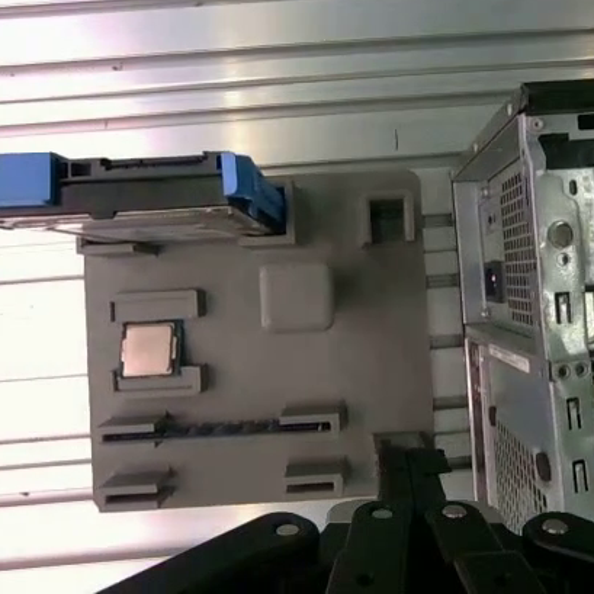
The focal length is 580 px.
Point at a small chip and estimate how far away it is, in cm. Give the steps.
Position in the image: (150, 343)
Edges: (121, 350), (176, 350)
Apparent size = 176 - 121 = 55 px
True size ≈ 3.4 cm
Distance from the camera = focal length × true size / apparent size = 580 × 3.4 / 55 = 35.9 cm
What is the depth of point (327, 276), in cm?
23.2
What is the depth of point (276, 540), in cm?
10.3
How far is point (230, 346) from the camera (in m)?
0.365
